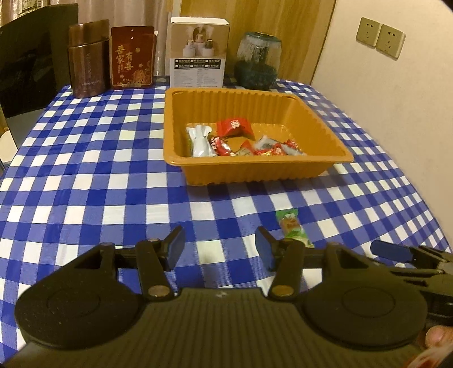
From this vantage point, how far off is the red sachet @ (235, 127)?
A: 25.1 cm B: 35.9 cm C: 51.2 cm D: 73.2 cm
B: 35.9 cm

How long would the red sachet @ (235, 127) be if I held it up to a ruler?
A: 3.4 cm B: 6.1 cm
B: 6.1 cm

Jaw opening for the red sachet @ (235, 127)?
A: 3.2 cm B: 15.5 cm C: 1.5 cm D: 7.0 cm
A: 3.2 cm

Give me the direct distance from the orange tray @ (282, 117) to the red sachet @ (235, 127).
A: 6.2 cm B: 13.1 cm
B: 13.1 cm

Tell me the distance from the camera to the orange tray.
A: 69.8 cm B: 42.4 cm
B: 42.4 cm

